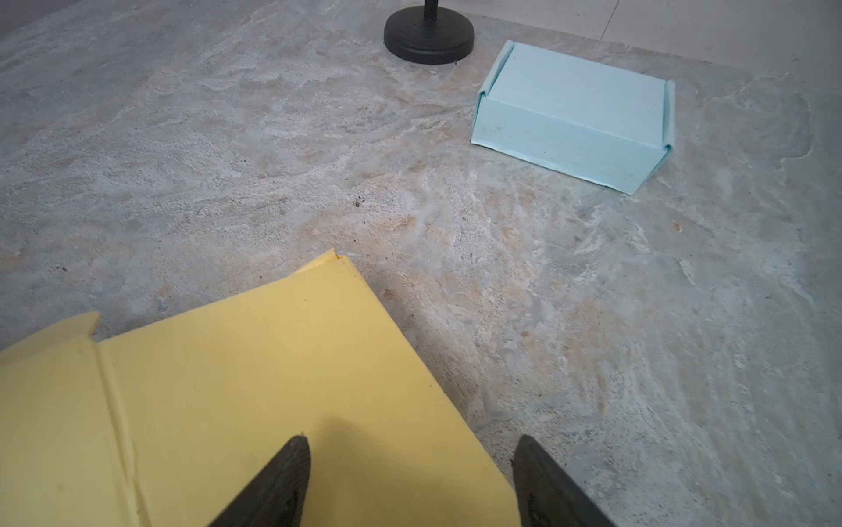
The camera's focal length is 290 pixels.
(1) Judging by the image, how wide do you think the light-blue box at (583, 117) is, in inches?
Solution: 4.3 inches
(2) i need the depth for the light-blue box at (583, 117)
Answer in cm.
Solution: 24.3 centimetres
